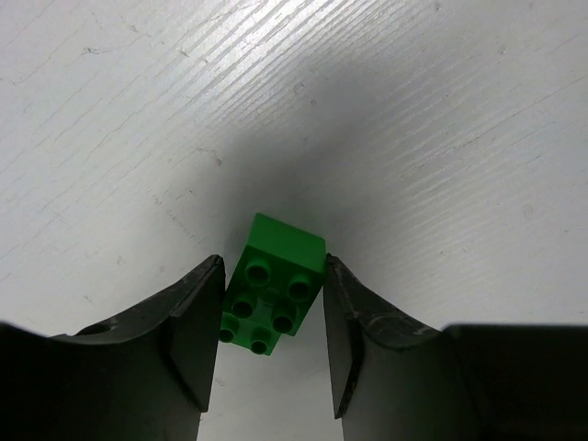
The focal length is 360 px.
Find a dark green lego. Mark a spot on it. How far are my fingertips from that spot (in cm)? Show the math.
Where the fingertips would meet: at (274, 264), depth ≈ 14.9 cm
Dark green lego: at (278, 277), depth ≈ 12.9 cm
Forward = object depth − fingertip depth = 12.9 − 14.9 = -2.0 cm
Right of the fingertips ≈ 0.2 cm
Down from the fingertips ≈ 0.2 cm
Straight-line distance = √(forward² + right² + down²) = √((-2.0)² + 0.2² + 0.2²) = 2.0 cm
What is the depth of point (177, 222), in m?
0.155
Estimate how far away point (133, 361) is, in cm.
6.1
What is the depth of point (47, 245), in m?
0.164
